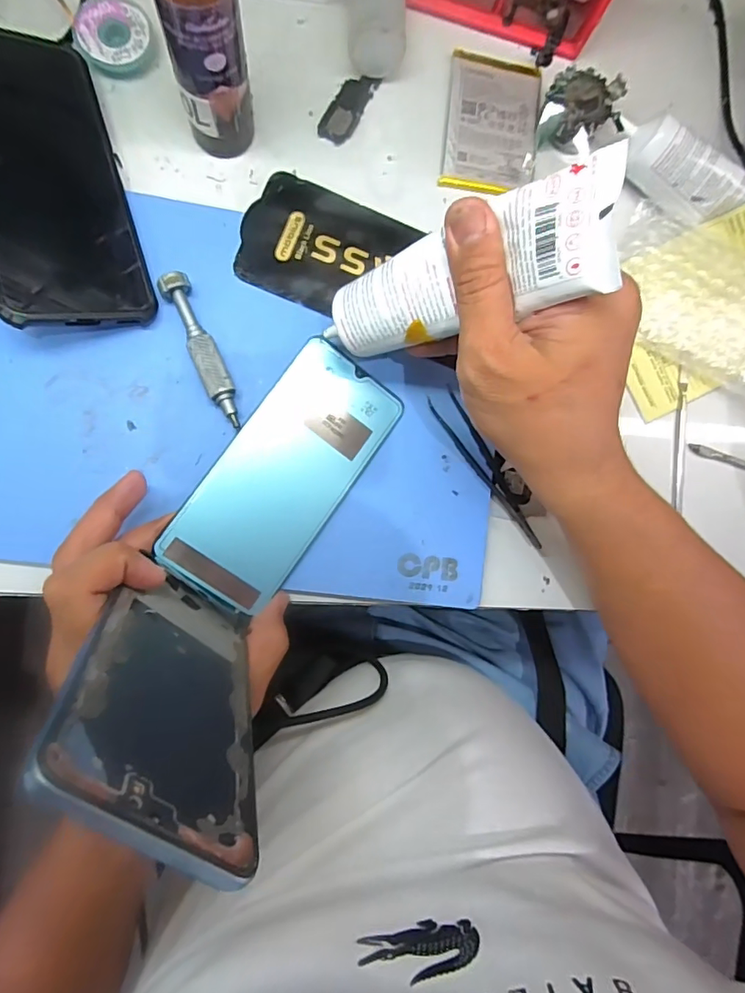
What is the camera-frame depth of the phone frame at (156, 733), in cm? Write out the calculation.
Edges: (170, 577), (170, 868)
Actual size across the line of sight ~ 11.5 cm
Size in the image = 868 - 577 = 291 px
Focal length ~ 520 px
Distance = focal length * actual size / size in the image = 520 * 11.5 / 291 = 20.5 cm
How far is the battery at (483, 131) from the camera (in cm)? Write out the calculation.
Edges: (497, 60), (484, 193)
Actual size across the line of sight ~ 8.8 cm
Size in the image = sqrt((497 - 484)**2 + (193 - 60)**2) = 134 px
Distance = focal length * actual size / size in the image = 520 * 8.8 / 134 = 34.1 cm
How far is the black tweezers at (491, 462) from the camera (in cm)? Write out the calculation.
Edges: (431, 403), (531, 545)
Actual size across the line of sight ~ 10.7 cm
Size in the image = sqrt((531 - 431)**2 + (545 - 403)**2) = 174 px
Distance = focal length * actual size / size in the image = 520 * 10.7 / 174 = 32.0 cm
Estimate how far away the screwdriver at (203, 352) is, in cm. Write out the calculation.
Edges: (167, 273), (240, 428)
Actual size across the line of sight ~ 9.8 cm
Size in the image = sqrt((240 - 167)**2 + (428 - 273)**2) = 171 px
Distance = focal length * actual size / size in the image = 520 * 9.8 / 171 = 29.8 cm
